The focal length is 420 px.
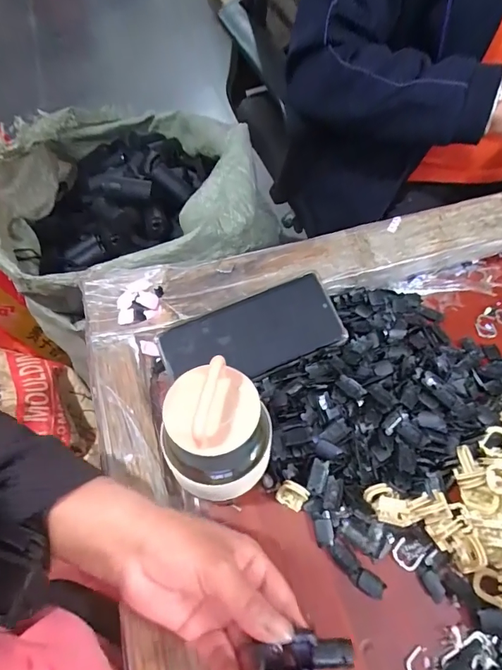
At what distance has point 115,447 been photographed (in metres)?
0.343

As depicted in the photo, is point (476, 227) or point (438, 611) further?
point (476, 227)

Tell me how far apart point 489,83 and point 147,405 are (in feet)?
1.482

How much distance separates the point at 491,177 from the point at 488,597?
0.518 metres

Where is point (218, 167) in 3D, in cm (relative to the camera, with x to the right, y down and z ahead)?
(-4.3, -22.2, 55.6)

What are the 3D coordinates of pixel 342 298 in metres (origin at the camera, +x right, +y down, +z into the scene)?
(0.091, -0.036, 0.417)

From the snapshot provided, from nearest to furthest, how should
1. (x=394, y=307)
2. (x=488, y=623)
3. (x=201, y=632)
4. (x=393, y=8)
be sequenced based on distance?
(x=201, y=632)
(x=488, y=623)
(x=394, y=307)
(x=393, y=8)

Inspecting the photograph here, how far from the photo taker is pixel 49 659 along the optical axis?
9.99 inches

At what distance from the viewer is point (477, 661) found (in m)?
0.274

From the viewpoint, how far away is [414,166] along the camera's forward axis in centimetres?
53.6

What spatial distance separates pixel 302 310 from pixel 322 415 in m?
0.101

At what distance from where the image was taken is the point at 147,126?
75.4 centimetres

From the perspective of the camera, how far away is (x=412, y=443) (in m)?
0.330

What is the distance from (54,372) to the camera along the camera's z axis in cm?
80.3

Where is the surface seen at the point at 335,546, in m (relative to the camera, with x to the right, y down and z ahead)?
(0.064, 0.159, 0.314)

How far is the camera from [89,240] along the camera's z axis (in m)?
0.606

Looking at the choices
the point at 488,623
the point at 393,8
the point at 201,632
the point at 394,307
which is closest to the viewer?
the point at 201,632

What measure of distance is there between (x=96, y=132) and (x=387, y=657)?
80.5cm

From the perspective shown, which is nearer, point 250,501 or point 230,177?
point 250,501

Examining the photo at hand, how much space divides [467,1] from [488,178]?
223 millimetres

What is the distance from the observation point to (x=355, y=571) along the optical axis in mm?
306

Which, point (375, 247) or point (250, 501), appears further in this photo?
point (375, 247)

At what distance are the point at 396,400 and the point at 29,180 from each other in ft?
2.013
